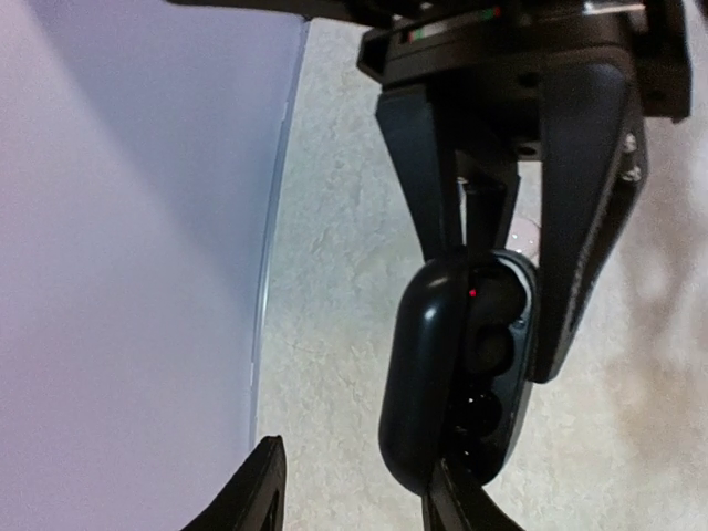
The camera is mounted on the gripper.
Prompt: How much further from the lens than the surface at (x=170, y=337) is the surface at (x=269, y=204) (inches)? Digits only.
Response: 5.8

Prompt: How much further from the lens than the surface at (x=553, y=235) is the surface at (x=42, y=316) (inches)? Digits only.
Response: 12.5

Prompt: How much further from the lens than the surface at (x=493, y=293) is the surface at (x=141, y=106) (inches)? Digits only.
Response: 16.6

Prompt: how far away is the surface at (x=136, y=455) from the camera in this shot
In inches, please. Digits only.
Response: 19.1

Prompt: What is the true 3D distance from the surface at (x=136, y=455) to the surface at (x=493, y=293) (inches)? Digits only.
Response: 24.9

